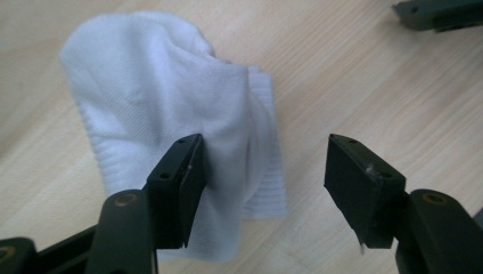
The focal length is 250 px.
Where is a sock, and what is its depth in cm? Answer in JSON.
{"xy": [170, 107], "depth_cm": 9.9}
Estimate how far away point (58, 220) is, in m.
0.127
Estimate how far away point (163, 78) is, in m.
0.097
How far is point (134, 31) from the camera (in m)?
0.096
